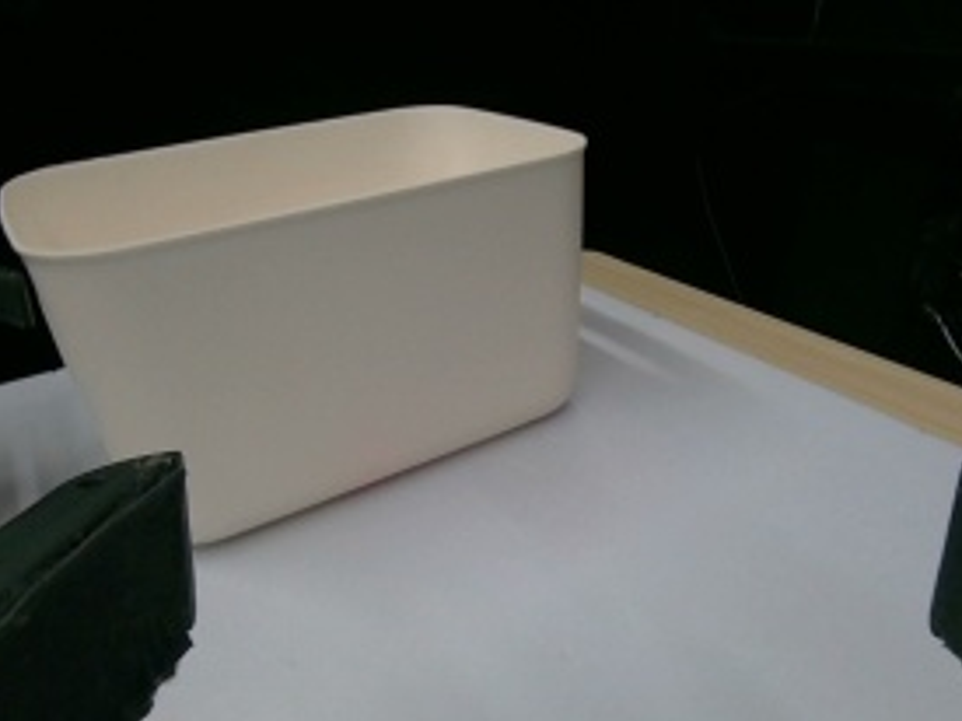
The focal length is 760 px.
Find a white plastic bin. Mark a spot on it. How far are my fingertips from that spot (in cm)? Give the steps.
Where the fingertips would meet: pixel (544, 478), depth ≈ 11.2 cm
White plastic bin: pixel (309, 278), depth ≈ 31.0 cm
Ahead = object depth − fingertip depth = 31.0 − 11.2 = 19.8 cm
Right of the fingertips ≈ -8.0 cm
Down from the fingertips ≈ -6.7 cm
Distance = √(ahead² + right² + down²) = √(19.8² + (-8.0)² + (-6.7)²) = 22.4 cm
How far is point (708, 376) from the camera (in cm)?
45.2
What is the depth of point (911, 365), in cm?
140.8
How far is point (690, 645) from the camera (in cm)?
28.2
